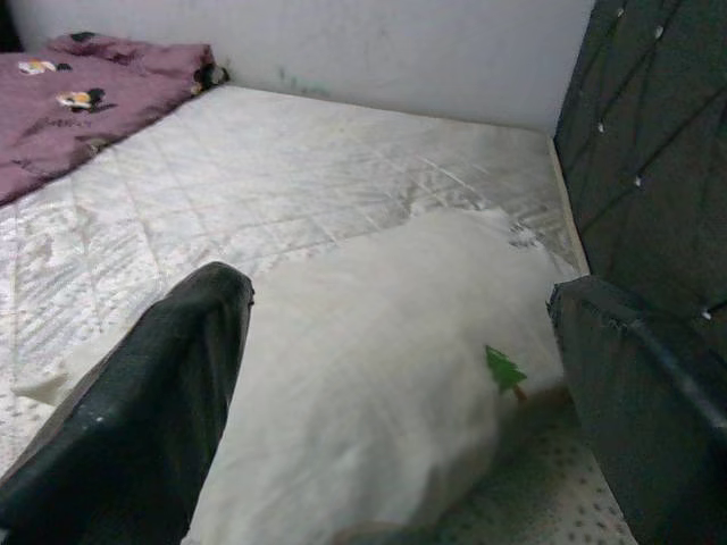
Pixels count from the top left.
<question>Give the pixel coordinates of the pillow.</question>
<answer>364,342</answer>
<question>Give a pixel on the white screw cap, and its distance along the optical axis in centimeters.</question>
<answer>not in the image</answer>
